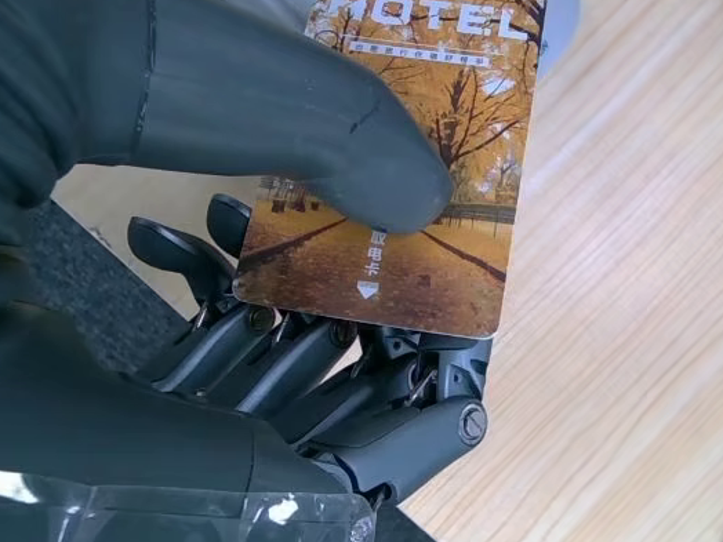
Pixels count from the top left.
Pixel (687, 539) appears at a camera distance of 9.8 inches.
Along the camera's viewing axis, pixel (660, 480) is 9.6 inches out.
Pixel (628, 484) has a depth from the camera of 9.5 inches.
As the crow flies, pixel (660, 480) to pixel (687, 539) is 1.4 inches.
